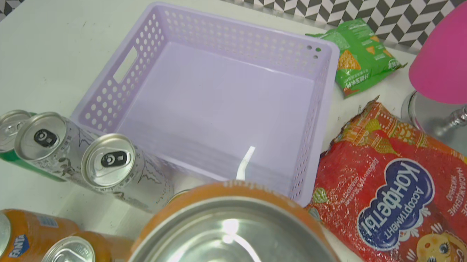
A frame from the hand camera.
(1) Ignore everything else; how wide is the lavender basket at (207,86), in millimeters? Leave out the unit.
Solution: 349
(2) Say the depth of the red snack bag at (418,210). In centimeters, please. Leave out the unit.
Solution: 29.7
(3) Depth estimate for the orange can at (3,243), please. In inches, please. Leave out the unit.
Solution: 9.1
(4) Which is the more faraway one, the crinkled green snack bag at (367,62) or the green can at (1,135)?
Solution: crinkled green snack bag
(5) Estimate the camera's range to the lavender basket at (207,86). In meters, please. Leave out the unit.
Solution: 0.441
